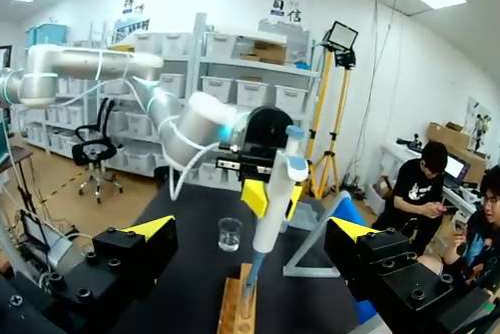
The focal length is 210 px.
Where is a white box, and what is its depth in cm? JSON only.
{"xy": [216, 86], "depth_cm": 185.6}
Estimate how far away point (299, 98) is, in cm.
187.3
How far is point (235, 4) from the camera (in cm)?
205.9
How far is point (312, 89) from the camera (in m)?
2.187
